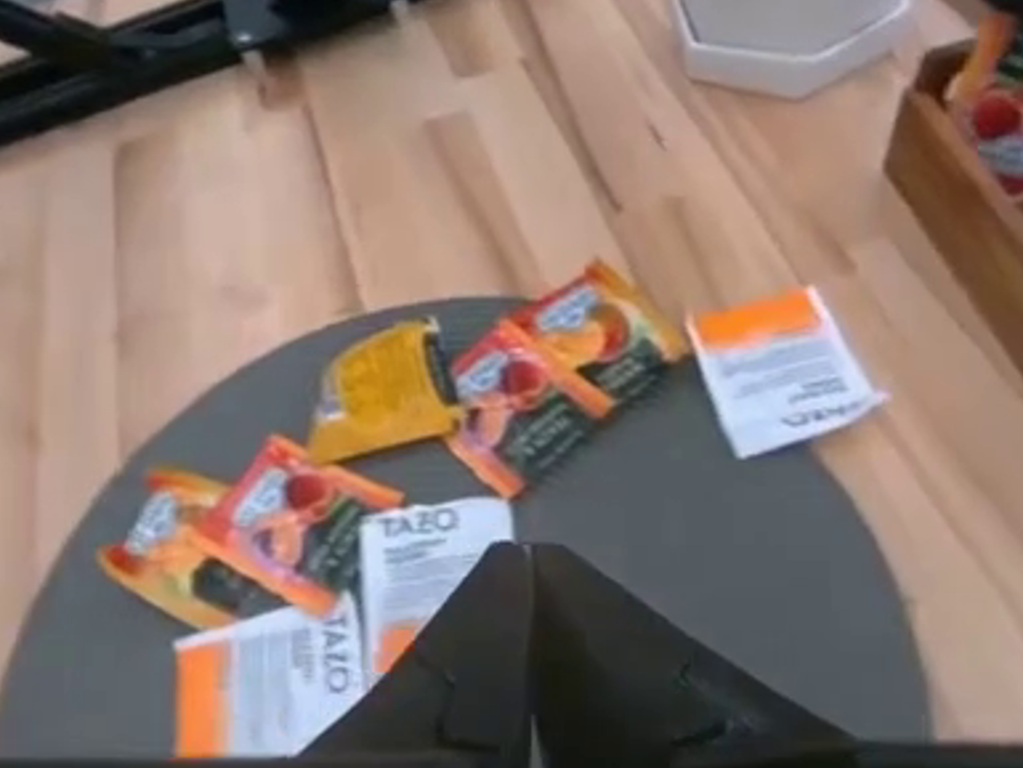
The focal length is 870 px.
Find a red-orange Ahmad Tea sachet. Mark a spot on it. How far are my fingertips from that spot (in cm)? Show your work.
Where the fingertips would meet: pixel (533, 580), depth ≈ 10.9 cm
Red-orange Ahmad Tea sachet: pixel (282, 524), depth ≈ 38.2 cm
Ahead = object depth − fingertip depth = 38.2 − 10.9 = 27.3 cm
Right of the fingertips ≈ -8.4 cm
Down from the fingertips ≈ 2.2 cm
Total distance = √(ahead² + right² + down²) = √(27.3² + (-8.4)² + 2.2²) = 28.6 cm
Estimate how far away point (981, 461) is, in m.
0.342
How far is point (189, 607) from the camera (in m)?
0.370
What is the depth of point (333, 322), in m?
0.450
